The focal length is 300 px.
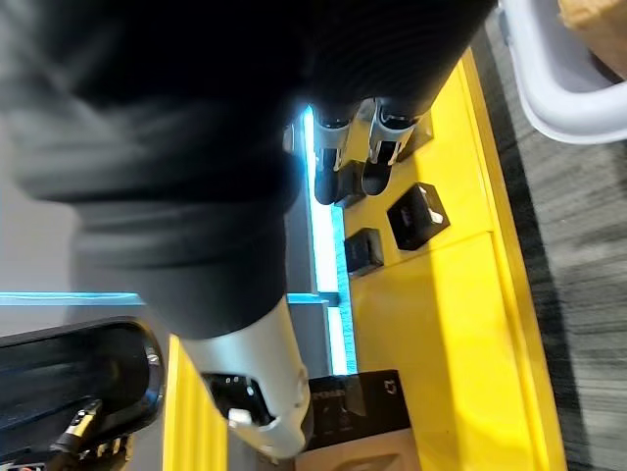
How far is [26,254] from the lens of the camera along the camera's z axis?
0.843 meters

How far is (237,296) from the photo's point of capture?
0.080 m

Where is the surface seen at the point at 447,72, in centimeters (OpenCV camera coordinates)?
(4.2, -5.2, 8.8)

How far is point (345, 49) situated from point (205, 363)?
96 mm

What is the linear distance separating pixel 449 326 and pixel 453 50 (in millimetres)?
503

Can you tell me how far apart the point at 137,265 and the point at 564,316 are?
0.637 m

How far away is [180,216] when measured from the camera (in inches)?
2.51

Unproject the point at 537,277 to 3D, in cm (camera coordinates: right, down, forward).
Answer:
(41.5, 5.2, 53.1)

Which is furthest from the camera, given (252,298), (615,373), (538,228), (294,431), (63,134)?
(538,228)

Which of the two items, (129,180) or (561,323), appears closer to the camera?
(129,180)

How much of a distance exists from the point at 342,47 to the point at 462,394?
0.544 meters

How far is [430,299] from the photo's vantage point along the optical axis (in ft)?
1.756

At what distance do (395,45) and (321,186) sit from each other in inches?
5.43

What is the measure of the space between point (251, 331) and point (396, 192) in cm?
59.7

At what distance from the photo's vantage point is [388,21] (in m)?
0.066

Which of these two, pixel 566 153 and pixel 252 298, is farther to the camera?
pixel 566 153

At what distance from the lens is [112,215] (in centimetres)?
6.4

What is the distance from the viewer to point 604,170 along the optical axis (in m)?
0.460

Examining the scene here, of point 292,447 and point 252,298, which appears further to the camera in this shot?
point 292,447

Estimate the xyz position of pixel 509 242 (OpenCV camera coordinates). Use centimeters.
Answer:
(32.5, -0.8, 47.2)

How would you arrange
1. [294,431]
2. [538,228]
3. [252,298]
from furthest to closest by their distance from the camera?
1. [538,228]
2. [294,431]
3. [252,298]

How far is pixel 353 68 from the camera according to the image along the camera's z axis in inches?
3.10

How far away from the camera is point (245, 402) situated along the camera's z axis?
0.096m
